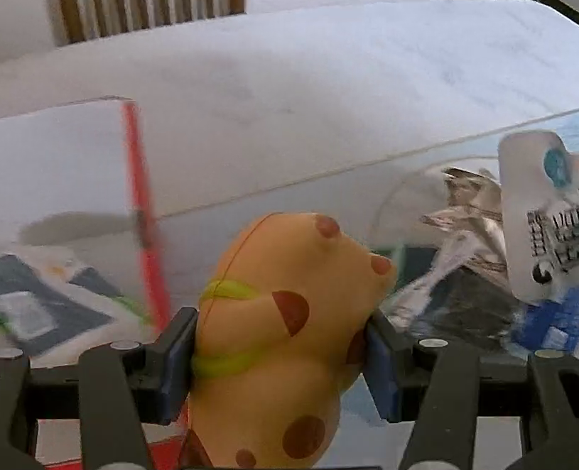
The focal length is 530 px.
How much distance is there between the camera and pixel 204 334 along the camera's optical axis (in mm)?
131

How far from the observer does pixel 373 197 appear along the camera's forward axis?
0.407 metres

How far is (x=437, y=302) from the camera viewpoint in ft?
1.029

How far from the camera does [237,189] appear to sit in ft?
1.331

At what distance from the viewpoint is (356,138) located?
17.94 inches

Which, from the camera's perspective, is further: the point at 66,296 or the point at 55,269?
the point at 55,269

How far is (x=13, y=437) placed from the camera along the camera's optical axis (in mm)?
71

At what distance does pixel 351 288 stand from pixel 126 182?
0.240 meters

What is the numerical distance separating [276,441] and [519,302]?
0.241 m

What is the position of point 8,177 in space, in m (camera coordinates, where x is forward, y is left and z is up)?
(0.306, 0.179, 0.034)

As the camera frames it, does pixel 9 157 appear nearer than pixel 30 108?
Yes

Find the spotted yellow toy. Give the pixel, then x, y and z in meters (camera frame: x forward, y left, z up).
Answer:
(284, 331), at (0.126, 0.001, -0.023)

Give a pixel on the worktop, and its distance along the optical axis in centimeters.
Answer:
(355,61), 54.4 centimeters

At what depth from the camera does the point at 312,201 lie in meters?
0.401

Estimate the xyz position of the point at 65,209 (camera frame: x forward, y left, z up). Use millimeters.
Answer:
(337, 151, 16)

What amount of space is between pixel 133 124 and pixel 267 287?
0.620ft

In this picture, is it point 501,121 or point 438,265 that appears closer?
point 438,265

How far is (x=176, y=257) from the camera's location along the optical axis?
359 millimetres

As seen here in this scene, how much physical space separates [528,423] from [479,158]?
394 millimetres
